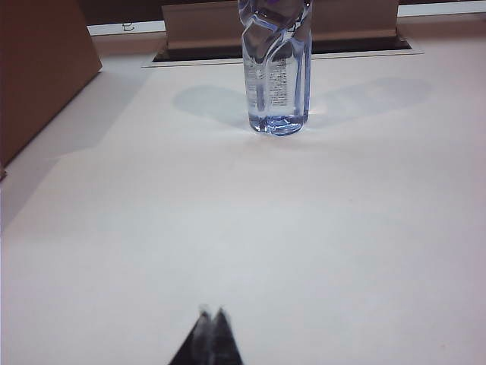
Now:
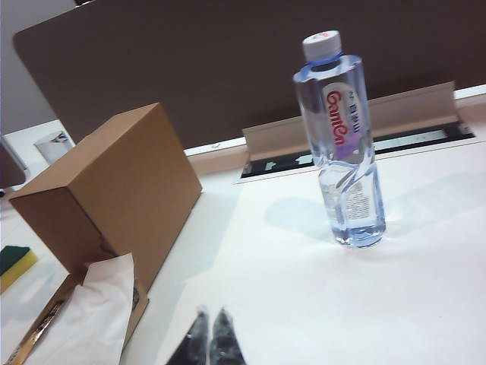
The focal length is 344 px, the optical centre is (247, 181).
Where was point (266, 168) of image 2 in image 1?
[184, 56]
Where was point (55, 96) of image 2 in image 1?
out of view
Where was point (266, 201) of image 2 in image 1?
[178, 86]
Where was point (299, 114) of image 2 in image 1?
[231, 1]
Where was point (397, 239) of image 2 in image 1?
[318, 131]
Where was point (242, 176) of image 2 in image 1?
[154, 60]
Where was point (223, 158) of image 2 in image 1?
[135, 42]
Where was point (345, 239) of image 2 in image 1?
[262, 127]
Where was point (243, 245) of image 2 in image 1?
[141, 126]
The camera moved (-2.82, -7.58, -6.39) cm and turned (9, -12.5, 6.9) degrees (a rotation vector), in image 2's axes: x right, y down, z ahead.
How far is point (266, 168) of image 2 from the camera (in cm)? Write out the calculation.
Match in image 1: (184, 56)
Lens distortion: small
Corrected for the turn = (184, 56) rotated by (-9, 12.5, -6.9) degrees = (250, 120)
Parallax in y = 120 - 168 = -48 px
Pixels from centre = 120 - 181 = -61 px
Depth = (focal length · move down - pixels from centre · move ahead) / parallax = (344 · (-7.58) - (-61) · (-6.39)) / (-48) = (-2607.52 - 389.79) / (-48) = -2997.31 / (-48) = 62.4 cm
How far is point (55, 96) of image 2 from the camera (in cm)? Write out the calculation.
Match in image 1: out of view, so can't triangulate
Estimated depth ≈ 74.2 cm
